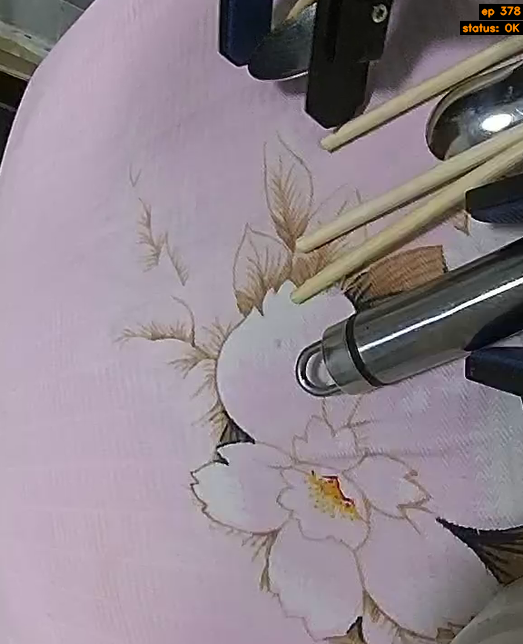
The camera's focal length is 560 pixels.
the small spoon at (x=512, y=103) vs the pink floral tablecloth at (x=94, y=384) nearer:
the small spoon
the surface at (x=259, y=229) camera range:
17.3 cm
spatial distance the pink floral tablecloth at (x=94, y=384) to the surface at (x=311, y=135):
13.0 cm
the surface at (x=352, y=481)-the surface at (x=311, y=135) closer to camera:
the surface at (x=352, y=481)
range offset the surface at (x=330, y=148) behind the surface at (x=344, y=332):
2.5 cm
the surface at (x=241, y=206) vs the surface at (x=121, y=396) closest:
the surface at (x=241, y=206)
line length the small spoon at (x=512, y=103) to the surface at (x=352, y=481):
10.5 cm
